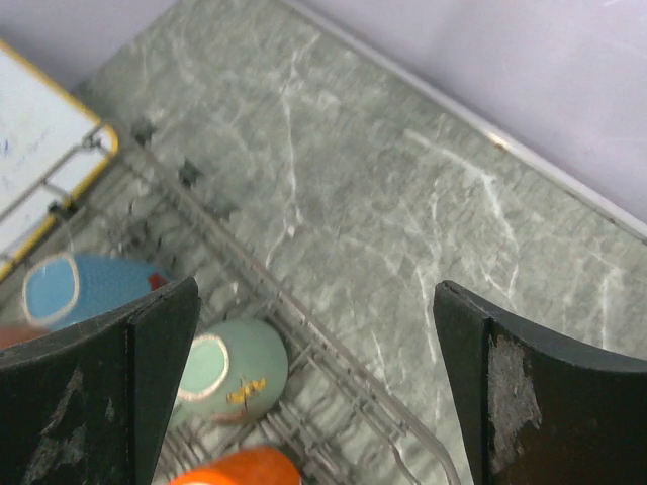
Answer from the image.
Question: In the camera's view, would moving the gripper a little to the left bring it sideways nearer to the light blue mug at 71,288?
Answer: yes

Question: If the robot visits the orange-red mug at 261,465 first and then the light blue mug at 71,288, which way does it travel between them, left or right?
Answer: left

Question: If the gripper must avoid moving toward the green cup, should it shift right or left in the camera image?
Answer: right

